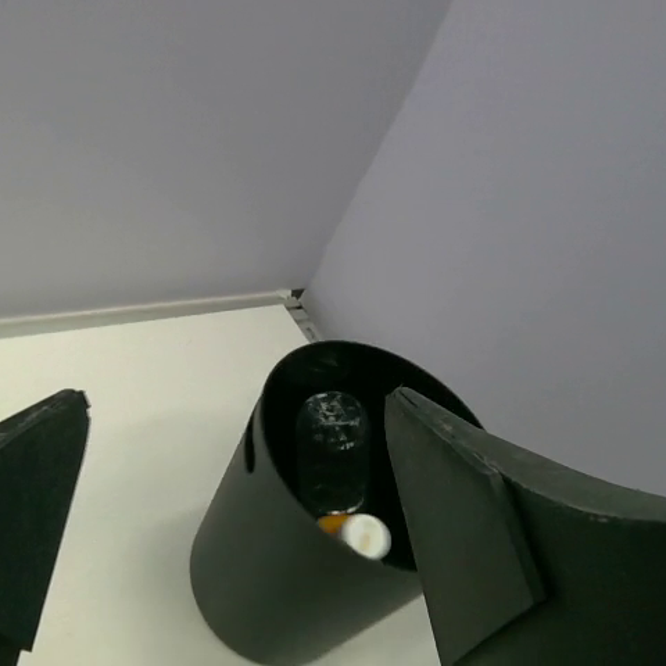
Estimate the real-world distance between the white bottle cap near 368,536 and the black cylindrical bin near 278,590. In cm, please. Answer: About 8.6 centimetres.
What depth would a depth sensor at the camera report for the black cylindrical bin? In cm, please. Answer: About 40.2 centimetres.
